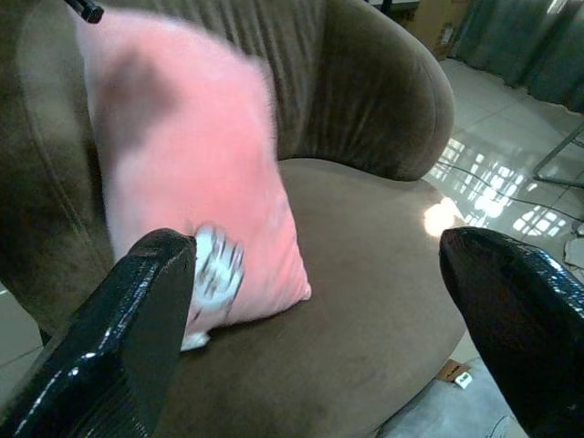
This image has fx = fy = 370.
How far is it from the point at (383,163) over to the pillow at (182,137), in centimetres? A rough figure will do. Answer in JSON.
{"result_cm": 51}
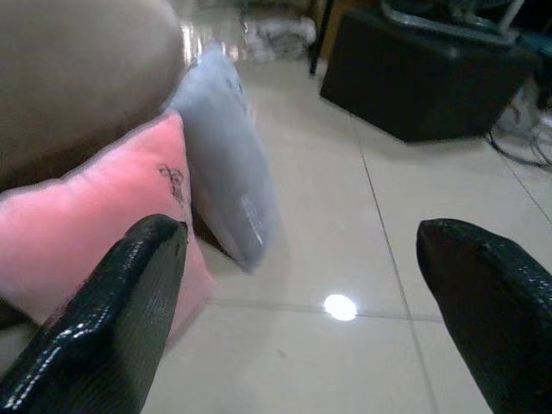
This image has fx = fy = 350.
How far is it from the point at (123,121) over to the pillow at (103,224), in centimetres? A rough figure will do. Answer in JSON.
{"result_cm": 18}
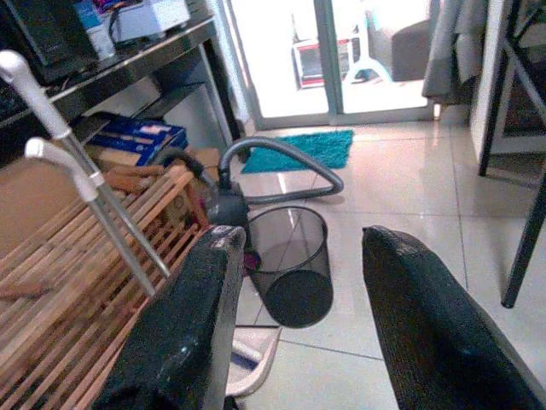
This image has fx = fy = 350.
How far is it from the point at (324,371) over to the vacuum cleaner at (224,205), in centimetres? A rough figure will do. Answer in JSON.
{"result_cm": 50}
